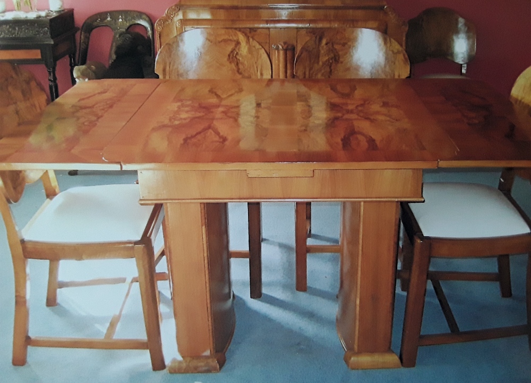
Could you tell me how far apart the chair leg at <414, 303> and the table foot at <197, 364> really are? Give it in m. Answer: 0.78 m
how long is the table apron
Give it in m. Answer: 0.85 m
real length of the chair leg at <414, 303>? Give it in m. Answer: 0.43 m
Between the table leg at <199, 283> and the white seat cushion at <92, 216>, who has larger size in reality? Answer: The table leg
Find the distance between the table apron and the camera. Give it in m. Answer: 2.47 m
Tell me the width of the table leg at <199, 283> in the real world. Give it in m. Answer: 0.19 m
Give me the range from the camera to the white seat cushion at <92, 216>. Give it in m. Answer: 2.81 m
Judging from the image, how far is the table apron at <280, 186> from the table leg at <199, 283>? Give it in m. Answer: 0.48 m
